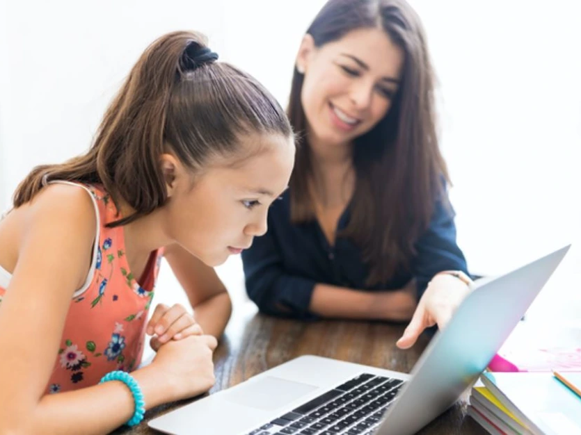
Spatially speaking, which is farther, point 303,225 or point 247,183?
point 303,225

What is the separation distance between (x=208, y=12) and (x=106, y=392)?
5.35 feet

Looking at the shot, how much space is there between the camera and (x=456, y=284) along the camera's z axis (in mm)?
1191

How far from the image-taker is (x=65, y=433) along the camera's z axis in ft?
2.58

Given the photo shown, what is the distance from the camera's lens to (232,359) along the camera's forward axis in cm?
109

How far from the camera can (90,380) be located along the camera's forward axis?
1047mm

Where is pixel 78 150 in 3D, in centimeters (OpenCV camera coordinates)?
(-69, -22, 241)

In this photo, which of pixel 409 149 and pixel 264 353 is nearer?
pixel 264 353

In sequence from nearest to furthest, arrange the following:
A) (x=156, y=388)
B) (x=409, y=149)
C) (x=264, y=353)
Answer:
(x=156, y=388) → (x=264, y=353) → (x=409, y=149)

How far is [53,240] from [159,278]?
149 centimetres

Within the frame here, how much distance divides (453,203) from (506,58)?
1.45 feet

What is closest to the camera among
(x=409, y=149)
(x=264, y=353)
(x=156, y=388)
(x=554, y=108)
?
(x=156, y=388)

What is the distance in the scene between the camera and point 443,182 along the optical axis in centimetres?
150

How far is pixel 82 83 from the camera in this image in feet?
7.79

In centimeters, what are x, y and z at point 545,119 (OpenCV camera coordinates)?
(73, -28, 221)

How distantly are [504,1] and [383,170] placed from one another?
970 mm

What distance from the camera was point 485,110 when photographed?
222 centimetres

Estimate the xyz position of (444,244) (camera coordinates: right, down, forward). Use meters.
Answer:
(0.28, 0.05, 1.40)

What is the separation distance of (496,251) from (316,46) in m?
1.08

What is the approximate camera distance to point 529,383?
32.7 inches

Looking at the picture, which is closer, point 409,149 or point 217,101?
point 217,101

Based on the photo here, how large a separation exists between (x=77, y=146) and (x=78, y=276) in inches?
63.7

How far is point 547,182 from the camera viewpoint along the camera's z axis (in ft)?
7.35
